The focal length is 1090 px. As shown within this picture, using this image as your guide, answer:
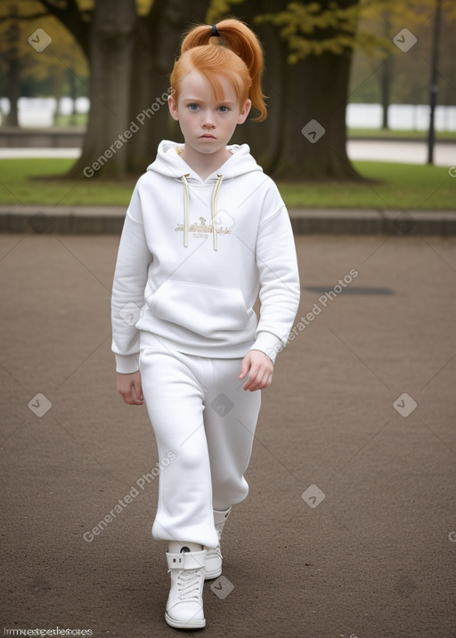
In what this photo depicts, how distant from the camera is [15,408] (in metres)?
5.37

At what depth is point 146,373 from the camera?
10.3 ft

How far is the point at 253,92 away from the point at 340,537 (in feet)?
5.22

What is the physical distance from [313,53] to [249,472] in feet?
49.6

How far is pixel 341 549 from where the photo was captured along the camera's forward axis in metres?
3.72

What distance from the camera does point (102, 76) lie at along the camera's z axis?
16812 mm

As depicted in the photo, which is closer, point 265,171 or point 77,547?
point 77,547

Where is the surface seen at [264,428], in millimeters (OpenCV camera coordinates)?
(171, 519, 5188)

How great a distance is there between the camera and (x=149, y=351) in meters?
3.14

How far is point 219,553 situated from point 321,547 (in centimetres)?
43

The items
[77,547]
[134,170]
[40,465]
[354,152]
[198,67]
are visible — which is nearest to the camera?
[198,67]

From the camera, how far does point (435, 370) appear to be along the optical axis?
6309 millimetres

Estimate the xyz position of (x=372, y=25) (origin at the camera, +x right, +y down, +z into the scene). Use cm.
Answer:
(749, -1522, 5666)

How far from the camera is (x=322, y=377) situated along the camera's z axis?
6137mm

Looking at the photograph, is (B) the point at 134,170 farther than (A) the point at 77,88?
No

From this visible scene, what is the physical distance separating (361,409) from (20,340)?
2.41m

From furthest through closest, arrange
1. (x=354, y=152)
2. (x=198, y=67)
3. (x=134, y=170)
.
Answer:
(x=354, y=152) > (x=134, y=170) > (x=198, y=67)

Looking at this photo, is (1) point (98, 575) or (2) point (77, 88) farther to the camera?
(2) point (77, 88)

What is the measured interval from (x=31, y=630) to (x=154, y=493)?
1.31m

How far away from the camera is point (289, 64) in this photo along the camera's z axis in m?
19.5

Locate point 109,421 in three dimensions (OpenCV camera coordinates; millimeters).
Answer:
(-564, 489, 5227)

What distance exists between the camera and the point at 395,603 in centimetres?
328

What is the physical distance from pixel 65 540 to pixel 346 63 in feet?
53.4
